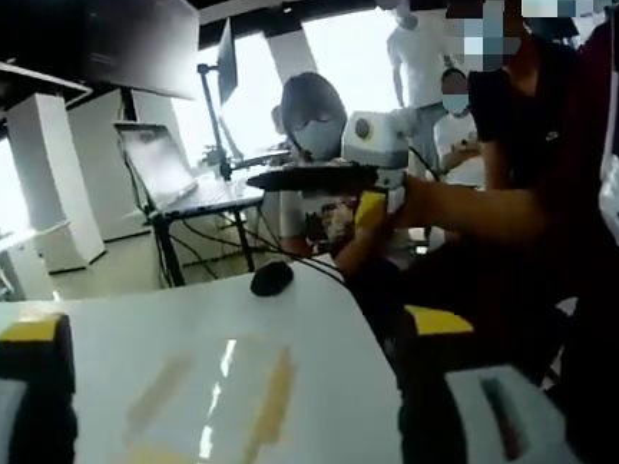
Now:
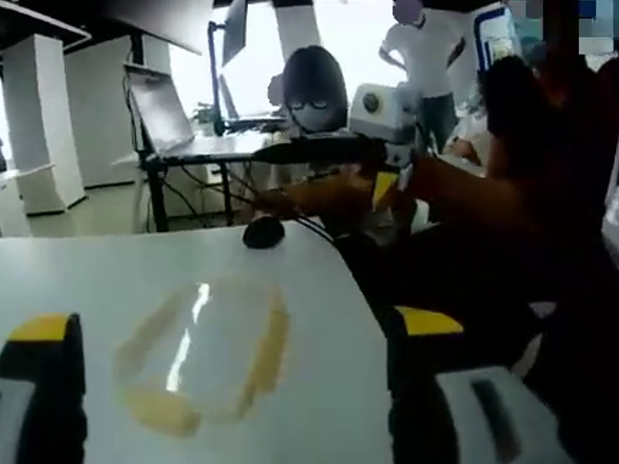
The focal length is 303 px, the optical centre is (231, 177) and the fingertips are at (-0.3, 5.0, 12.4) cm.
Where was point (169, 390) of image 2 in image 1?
[174, 447]
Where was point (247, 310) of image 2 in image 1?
[253, 361]
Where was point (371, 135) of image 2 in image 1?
[364, 162]
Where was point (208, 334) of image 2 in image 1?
[215, 389]
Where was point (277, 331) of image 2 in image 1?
[283, 380]
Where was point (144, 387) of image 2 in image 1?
[150, 445]
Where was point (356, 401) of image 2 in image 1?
[362, 445]
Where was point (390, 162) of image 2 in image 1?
[379, 184]
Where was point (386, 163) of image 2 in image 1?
[375, 185]
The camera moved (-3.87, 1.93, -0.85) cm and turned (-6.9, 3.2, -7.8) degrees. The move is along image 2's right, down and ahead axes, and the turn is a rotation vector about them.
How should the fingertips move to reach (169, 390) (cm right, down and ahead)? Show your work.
Match in image 1: (174, 447)
Lens distortion: too large to triangulate
Depth by eye ≈ 22.8 cm
Right of the camera ≈ -5.8 cm
Down from the camera ≈ 20.0 cm
Offset = (right, down, depth) − fingertips = (-5.8, 20.0, 22.8) − (-0.3, 5.0, 12.4) = (-5.5, 15.0, 10.4) cm
Would the fingertips close on that exact spot? no
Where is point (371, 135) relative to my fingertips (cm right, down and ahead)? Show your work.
Match in image 1: (364, 162)
Lens distortion: too large to triangulate
Depth by eye ≈ 31.6 cm
Right of the camera ≈ 16.0 cm
Down from the camera ≈ -4.8 cm
Offset = (right, down, depth) − fingertips = (16.0, -4.8, 31.6) − (-0.3, 5.0, 12.4) = (16.3, -9.8, 19.2) cm
Would the fingertips close on that exact spot? no
